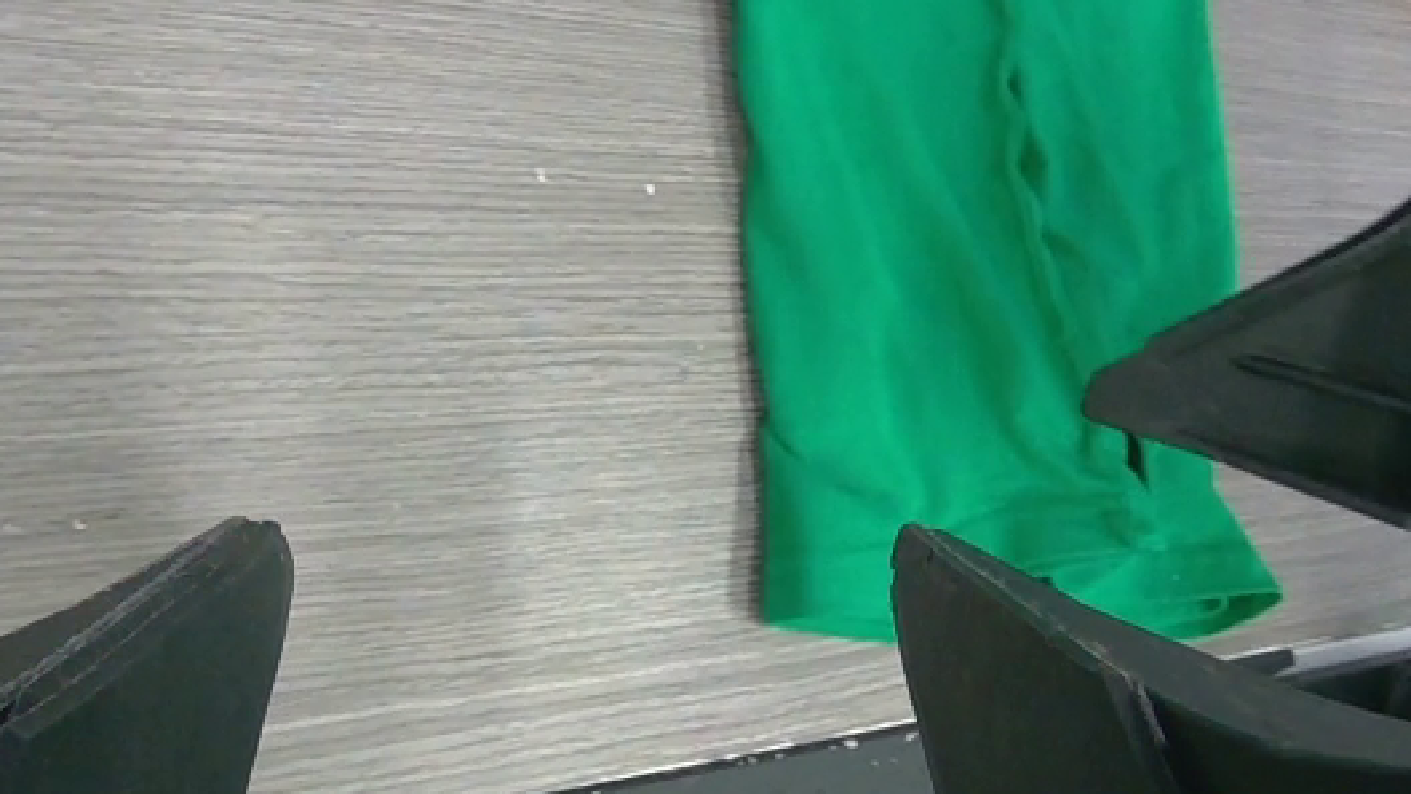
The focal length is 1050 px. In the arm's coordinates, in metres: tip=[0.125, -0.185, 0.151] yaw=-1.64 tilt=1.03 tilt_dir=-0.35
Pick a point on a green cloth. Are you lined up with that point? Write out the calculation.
Green cloth: pixel (987, 161)
Where the gripper would land if it went straight down: (368, 548)
Gap right in the image ≈ 0.204 m
Gap up in the image ≈ 0.130 m
Image right, in the arm's axes = (cos(yaw), sin(yaw)) = (cos(-1.64), sin(-1.64)) = (-0.069, -0.998)
Image up, in the arm's axes = (-sin(yaw), cos(yaw)) = (0.998, -0.069)
Move = gap right × image right + gap up × image up = 0.204 × (-0.069, -0.998) + 0.130 × (0.998, -0.069) = (0.116, -0.213) m
Goal = tip + move = (0.125, -0.185) + (0.116, -0.213) = (0.241, -0.398) m
Length of the move = √(0.116² + (-0.213)²) = 0.243 m
Lined up (within 0.02 m)? 0.243 ≥ 0.02, so no
